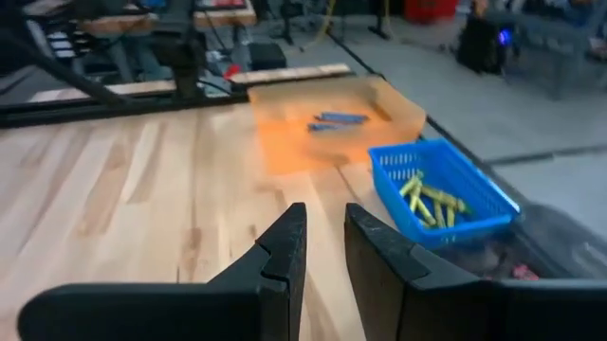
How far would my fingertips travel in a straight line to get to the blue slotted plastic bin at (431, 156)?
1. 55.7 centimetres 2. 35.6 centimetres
2
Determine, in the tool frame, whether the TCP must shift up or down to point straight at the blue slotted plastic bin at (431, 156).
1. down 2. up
1
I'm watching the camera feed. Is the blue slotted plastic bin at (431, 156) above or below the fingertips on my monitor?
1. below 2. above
2
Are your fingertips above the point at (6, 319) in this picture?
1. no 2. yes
2
